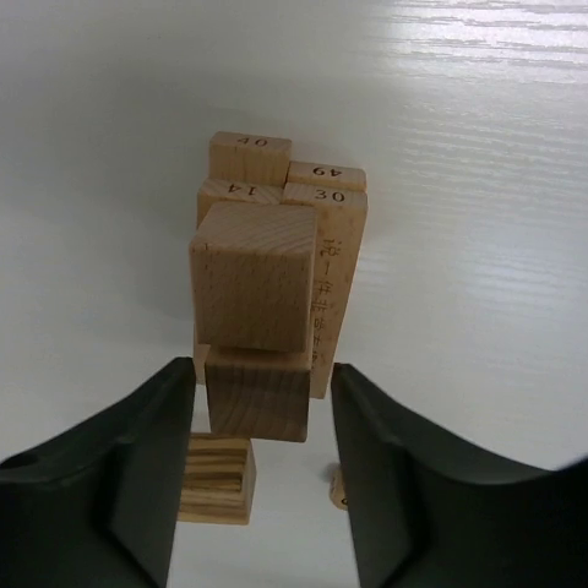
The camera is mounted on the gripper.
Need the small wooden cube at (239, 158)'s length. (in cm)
2.4
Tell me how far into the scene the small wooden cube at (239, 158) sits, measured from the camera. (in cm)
14.6
